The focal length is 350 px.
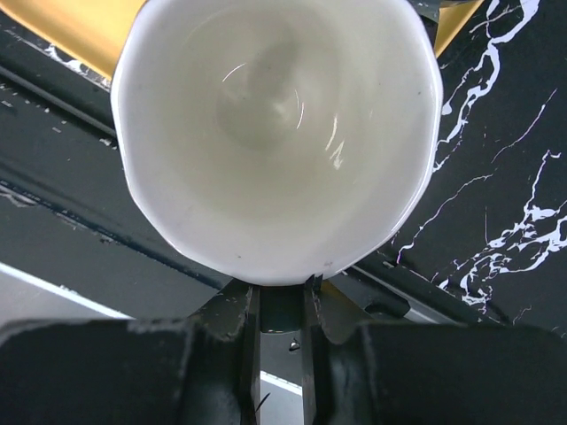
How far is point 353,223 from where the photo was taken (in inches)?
4.12

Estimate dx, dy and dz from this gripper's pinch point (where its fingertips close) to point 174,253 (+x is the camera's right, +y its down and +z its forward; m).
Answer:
(-0.078, 0.007, 0.095)

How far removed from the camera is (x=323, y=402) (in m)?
0.06

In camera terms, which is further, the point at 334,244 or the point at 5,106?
the point at 5,106

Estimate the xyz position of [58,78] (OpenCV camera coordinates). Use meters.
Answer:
(-0.131, -0.079, 0.197)

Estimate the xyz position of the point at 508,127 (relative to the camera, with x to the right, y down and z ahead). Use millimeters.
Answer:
(141, -56, 219)

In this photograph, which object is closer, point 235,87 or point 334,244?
point 334,244

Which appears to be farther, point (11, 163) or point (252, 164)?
point (11, 163)

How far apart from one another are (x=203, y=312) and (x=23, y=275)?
0.765 feet

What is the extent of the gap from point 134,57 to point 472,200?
0.764 ft

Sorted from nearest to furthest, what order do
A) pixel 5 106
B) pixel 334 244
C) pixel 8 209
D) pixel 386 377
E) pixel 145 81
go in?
1. pixel 386 377
2. pixel 145 81
3. pixel 334 244
4. pixel 5 106
5. pixel 8 209

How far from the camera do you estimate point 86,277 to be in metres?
0.25

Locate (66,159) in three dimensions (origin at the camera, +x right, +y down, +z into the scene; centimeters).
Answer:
(-13.6, -3.5, 21.3)

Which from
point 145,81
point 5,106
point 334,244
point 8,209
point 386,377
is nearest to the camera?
point 386,377

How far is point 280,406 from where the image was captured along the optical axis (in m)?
0.32

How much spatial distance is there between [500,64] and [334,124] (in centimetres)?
14.7

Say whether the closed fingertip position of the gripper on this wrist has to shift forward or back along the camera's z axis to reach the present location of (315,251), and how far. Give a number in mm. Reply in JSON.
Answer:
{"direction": "back", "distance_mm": 44}

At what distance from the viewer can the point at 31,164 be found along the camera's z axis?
212 millimetres

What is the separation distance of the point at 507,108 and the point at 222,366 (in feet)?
0.78

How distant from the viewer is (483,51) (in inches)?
7.83

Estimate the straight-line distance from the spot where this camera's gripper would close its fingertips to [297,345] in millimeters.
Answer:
164

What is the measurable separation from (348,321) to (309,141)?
0.08m

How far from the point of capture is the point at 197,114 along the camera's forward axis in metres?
0.12

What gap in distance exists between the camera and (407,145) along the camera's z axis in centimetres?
9.2

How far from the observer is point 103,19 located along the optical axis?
181 millimetres

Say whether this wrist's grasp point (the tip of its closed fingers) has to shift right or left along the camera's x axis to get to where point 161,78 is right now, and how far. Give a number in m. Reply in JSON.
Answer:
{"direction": "left", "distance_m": 0.030}

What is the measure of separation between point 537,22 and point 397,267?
173 mm
